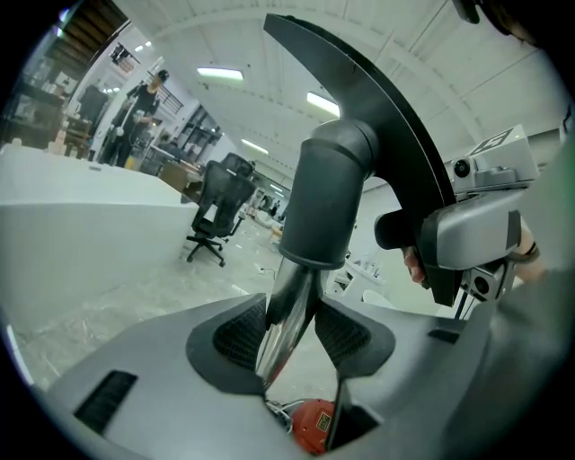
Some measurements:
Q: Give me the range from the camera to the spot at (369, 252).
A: The z-distance from the camera to the spot at (369, 252) is 2.27 metres.
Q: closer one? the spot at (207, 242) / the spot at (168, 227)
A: Between the spot at (168, 227) and the spot at (207, 242), the nearer to the camera turns out to be the spot at (168, 227).
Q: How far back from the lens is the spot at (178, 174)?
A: Seen from the camera, the spot at (178, 174) lies at a depth of 1.59 metres.
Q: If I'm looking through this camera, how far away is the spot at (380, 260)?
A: From the viewpoint of this photo, the spot at (380, 260) is 2.08 metres away.
